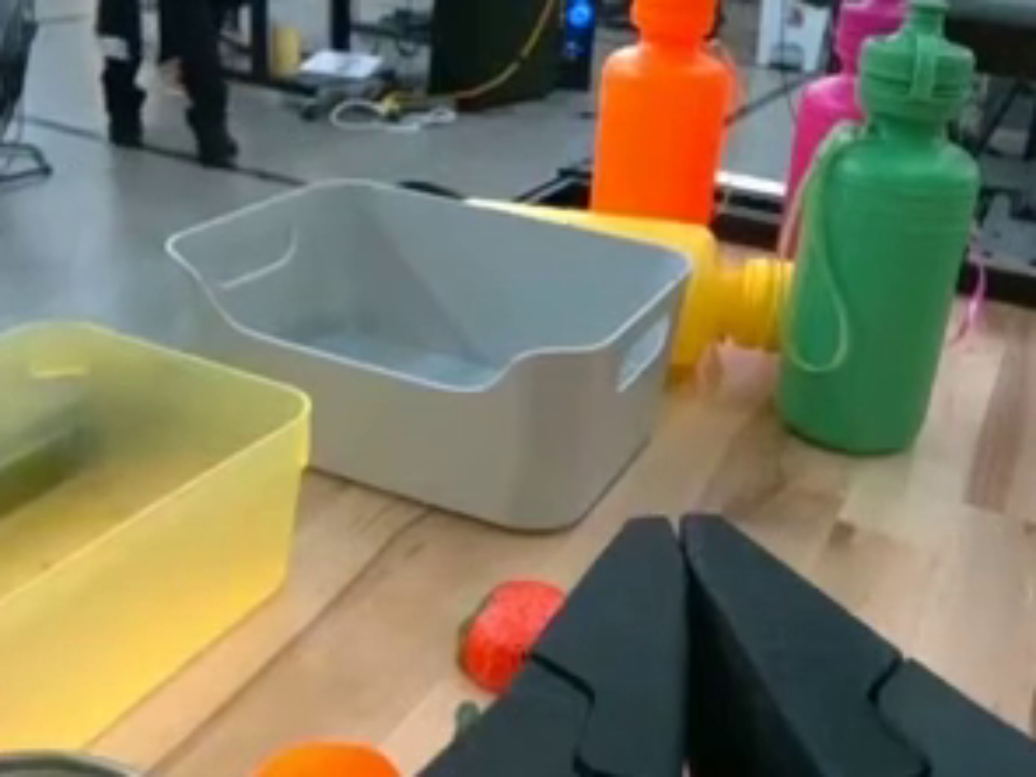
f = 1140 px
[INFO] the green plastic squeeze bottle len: 194 millimetres
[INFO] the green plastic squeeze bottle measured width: 69 millimetres
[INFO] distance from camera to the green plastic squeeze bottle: 467 millimetres
